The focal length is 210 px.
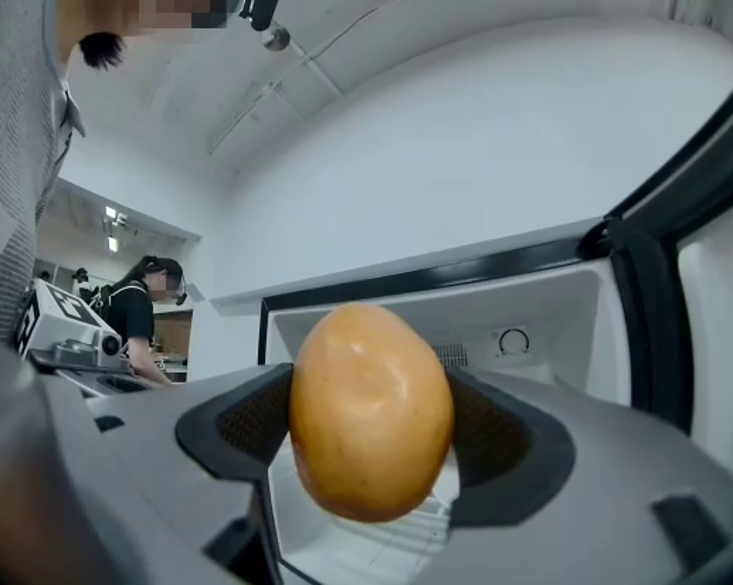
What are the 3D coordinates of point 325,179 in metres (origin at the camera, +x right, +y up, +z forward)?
(-0.260, 0.709, 1.212)

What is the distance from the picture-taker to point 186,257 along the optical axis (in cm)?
190.7

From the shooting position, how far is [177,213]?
1.594m

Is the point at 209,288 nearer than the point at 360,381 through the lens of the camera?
No

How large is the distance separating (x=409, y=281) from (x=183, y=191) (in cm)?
258.9

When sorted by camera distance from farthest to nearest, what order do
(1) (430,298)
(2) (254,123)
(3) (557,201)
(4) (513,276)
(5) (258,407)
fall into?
(2) (254,123) > (3) (557,201) > (1) (430,298) > (4) (513,276) > (5) (258,407)

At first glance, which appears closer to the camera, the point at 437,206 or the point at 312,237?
the point at 437,206

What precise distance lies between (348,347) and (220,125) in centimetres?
278.5

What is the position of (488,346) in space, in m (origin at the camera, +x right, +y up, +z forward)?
(0.199, -0.092, 0.326)

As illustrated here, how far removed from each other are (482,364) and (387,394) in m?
0.324

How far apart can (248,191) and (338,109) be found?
3.688 feet

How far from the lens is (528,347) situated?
0.292 meters

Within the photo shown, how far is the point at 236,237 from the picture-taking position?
1.679m

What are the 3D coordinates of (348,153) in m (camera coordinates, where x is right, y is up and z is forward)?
(-0.115, 0.858, 1.156)

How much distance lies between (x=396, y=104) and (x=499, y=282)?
1452mm

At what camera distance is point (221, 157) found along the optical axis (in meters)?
1.904

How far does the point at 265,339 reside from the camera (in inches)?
11.38

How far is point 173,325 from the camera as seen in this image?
1687mm

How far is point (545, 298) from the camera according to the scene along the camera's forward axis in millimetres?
166

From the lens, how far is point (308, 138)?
4.692ft

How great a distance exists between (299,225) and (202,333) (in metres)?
1.465

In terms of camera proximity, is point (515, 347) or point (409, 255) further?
point (409, 255)

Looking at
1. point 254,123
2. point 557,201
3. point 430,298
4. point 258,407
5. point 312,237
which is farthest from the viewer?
point 254,123
